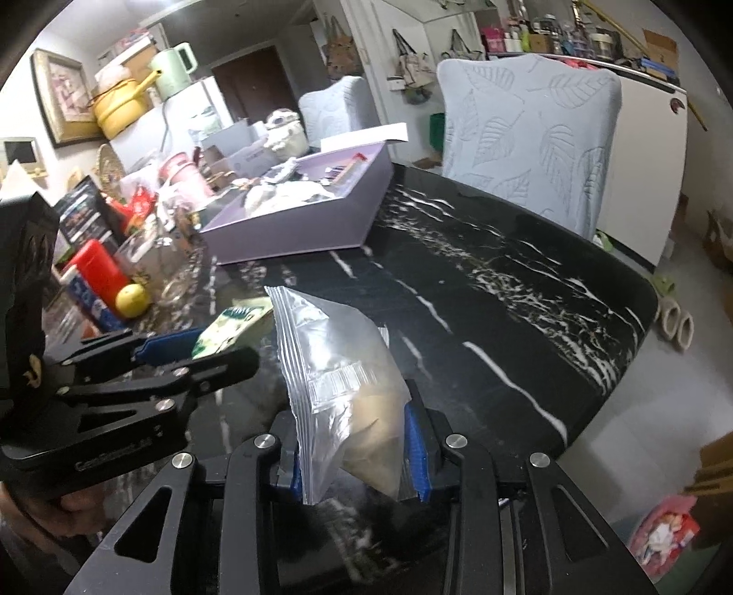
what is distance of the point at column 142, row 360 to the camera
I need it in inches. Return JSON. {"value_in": 5}
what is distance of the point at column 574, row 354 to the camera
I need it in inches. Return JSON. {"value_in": 6}
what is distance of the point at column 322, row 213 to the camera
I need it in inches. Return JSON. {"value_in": 11}
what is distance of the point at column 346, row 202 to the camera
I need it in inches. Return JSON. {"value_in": 10}
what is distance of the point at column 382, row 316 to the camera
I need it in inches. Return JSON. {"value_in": 8}
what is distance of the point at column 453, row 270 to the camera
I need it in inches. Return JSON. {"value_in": 9}
